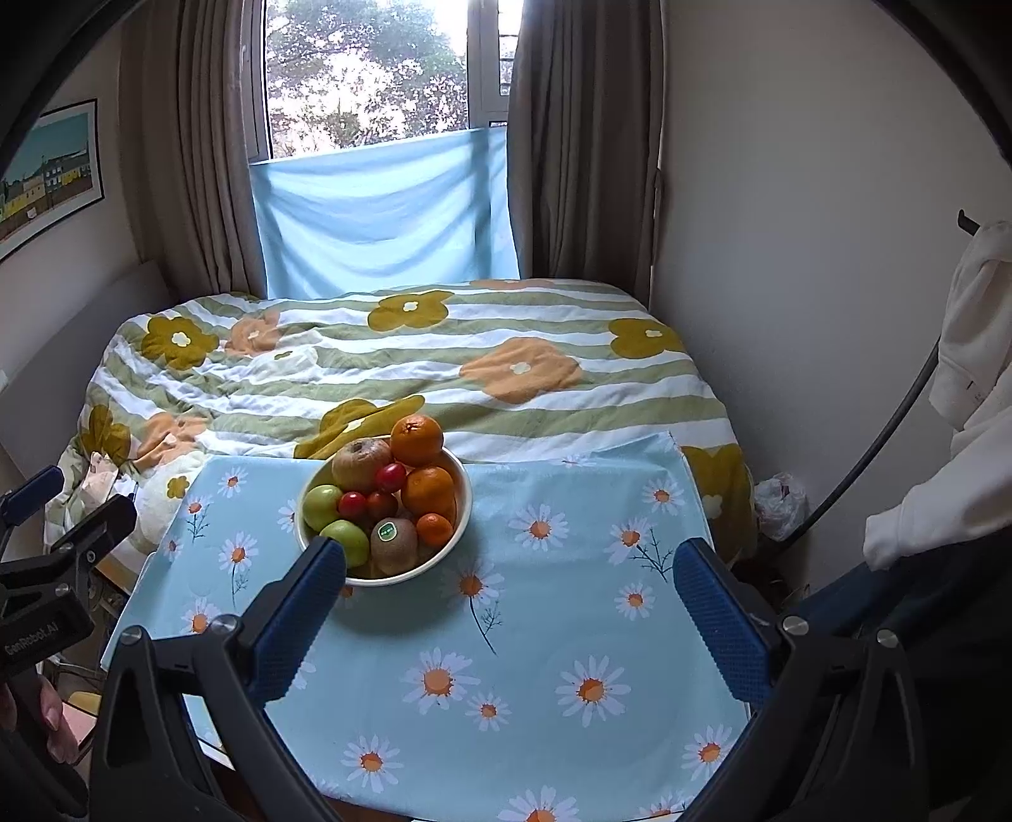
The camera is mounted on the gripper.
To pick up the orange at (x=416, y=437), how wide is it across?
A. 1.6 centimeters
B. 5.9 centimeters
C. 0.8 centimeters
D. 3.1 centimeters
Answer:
B
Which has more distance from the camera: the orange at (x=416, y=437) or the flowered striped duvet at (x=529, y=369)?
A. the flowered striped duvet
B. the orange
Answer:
A
